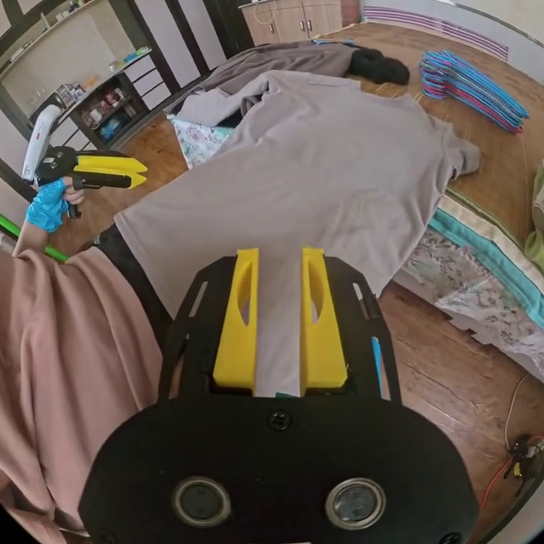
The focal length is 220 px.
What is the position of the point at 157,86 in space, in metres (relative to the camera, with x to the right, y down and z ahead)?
(-1.825, -2.794, 2.263)

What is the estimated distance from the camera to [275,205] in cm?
37.0

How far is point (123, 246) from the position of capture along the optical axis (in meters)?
0.35

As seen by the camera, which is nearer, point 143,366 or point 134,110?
point 143,366

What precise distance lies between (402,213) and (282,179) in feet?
0.81

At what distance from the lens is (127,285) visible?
0.921ft

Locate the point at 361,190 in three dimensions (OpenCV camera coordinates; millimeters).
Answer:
(173, -156, 374)

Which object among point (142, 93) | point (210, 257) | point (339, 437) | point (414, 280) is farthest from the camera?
point (142, 93)

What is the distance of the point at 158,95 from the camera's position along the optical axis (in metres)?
2.39

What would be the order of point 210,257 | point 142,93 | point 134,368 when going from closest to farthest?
point 134,368
point 210,257
point 142,93

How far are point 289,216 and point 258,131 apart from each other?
0.32 metres

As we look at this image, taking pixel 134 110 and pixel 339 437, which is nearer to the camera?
pixel 339 437

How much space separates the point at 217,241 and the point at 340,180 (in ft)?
0.88

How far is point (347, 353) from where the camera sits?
0.07m

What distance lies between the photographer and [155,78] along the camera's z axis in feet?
7.06

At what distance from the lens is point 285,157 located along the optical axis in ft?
1.45

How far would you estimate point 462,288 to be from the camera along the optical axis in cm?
44.7

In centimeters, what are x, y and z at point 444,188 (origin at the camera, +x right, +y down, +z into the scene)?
(34.5, -15.9, 32.3)

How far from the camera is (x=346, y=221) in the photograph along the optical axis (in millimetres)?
331

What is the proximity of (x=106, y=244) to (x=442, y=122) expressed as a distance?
90.7 cm

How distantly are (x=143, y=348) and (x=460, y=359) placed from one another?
47.56 inches

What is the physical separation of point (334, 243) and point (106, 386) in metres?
0.34

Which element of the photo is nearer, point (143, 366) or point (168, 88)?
point (143, 366)
